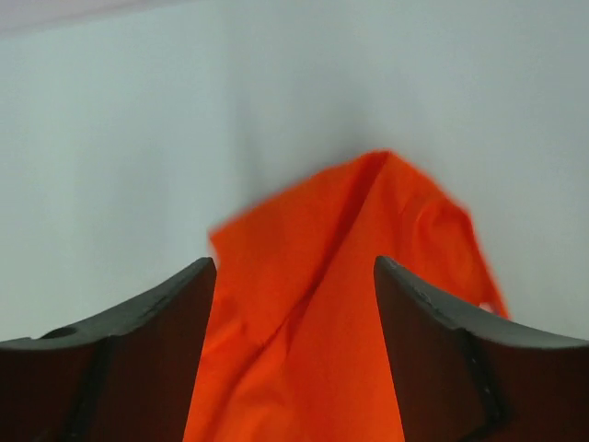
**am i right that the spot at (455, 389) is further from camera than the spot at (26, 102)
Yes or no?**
No

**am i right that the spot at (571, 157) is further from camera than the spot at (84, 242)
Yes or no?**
No

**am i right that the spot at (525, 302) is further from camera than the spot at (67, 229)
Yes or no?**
No

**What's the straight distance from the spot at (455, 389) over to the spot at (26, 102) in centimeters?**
53 cm

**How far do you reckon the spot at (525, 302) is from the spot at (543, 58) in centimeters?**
24 cm

